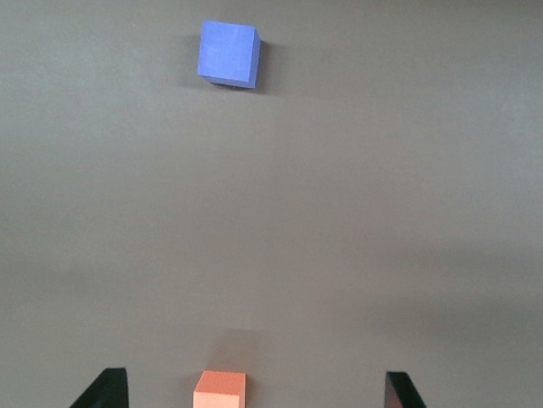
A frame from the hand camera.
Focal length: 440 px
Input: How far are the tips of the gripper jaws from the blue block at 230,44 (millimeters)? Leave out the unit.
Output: 419
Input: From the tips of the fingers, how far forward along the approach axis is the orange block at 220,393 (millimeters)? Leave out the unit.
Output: 385
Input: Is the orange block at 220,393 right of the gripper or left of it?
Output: left
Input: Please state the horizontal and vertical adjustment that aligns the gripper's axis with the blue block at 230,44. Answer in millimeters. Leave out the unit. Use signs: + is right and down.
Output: (-52, -218)
